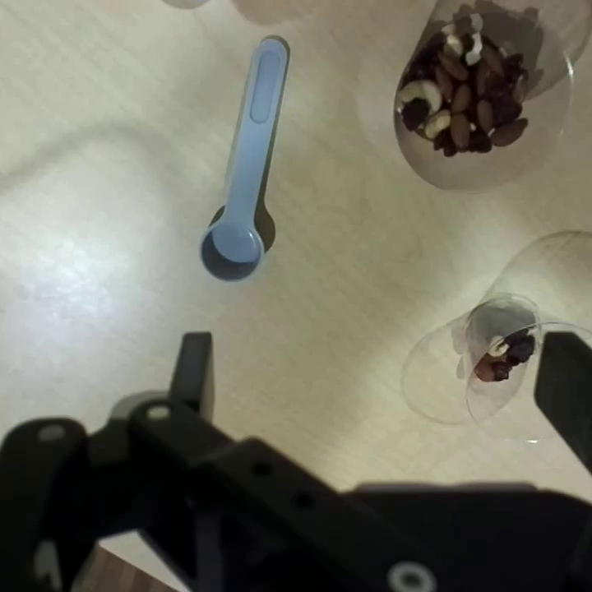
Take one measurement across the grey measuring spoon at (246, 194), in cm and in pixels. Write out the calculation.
Physical size ≈ 14.5 cm
Edges: (224, 279), (287, 47)
Apparent size = √((287 − 224)² + (279 − 47)²) = 240 px
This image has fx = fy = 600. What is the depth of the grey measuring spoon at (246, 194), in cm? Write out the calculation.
Depth = focal length × physical size ÷ apparent size = 600 × 14.5 ÷ 240 = 36.2 cm
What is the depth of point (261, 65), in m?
0.35
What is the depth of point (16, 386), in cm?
44.8
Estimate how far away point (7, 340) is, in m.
0.43
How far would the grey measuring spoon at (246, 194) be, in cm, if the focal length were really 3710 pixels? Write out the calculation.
Depth = focal length × physical size ÷ apparent size = 3710 × 14.5 ÷ 240 = 224.1 cm
